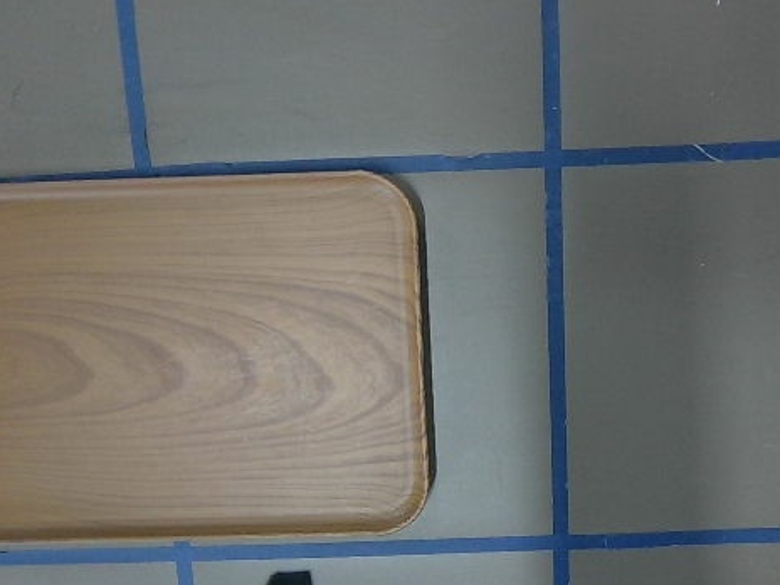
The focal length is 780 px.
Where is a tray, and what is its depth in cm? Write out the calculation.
Position in the image: (184, 357)
Endpoints: (178, 178), (187, 534)
Span in the image = sqrt((187 - 178)^2 + (534 - 178)^2) = 356 px
Real span ≈ 22.5 cm
Distance = focal length * real span / span in the image = 780 * 22.5 / 356 = 49.3 cm
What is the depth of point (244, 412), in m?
0.486
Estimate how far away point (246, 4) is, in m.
0.448
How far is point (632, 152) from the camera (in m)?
0.460
